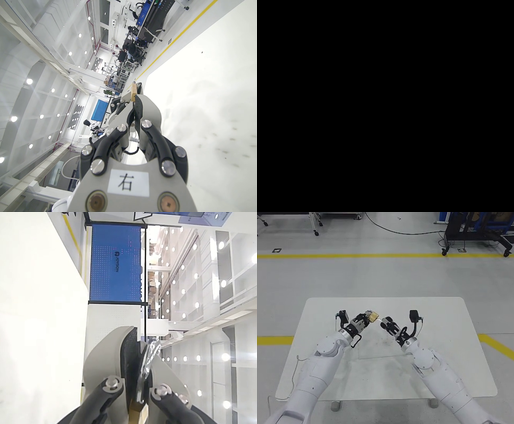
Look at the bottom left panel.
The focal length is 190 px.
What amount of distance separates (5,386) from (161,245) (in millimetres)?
6303

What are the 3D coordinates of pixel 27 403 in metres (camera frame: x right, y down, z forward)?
(-0.154, 0.128, 0.269)

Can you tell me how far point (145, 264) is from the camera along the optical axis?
342.8 cm

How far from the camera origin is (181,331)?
6.10 metres

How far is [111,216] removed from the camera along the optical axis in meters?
3.35

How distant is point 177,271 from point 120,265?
3.48 metres

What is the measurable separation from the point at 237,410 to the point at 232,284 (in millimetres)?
3199

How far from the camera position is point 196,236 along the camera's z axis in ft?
16.78

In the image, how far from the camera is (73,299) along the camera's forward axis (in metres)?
0.51

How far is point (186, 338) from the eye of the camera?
6.23 meters

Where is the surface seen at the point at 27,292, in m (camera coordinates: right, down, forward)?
(-0.146, -0.036, 0.279)

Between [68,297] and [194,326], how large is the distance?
5.65 m

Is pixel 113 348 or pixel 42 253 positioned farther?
pixel 42 253

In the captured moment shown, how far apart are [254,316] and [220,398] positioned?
7.741 feet

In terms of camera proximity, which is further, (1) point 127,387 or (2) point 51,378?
(2) point 51,378

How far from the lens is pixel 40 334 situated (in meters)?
0.32

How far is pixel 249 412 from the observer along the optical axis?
12.623ft

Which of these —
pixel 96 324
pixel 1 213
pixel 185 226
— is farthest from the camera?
pixel 185 226

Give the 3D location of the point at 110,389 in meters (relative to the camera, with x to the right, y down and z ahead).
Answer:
(-0.009, 0.035, 0.087)

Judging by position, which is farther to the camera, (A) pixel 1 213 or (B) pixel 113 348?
(A) pixel 1 213

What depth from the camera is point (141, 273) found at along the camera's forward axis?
339.0 cm

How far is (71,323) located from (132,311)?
2748mm

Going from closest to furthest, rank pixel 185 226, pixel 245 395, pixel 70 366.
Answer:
pixel 70 366, pixel 185 226, pixel 245 395
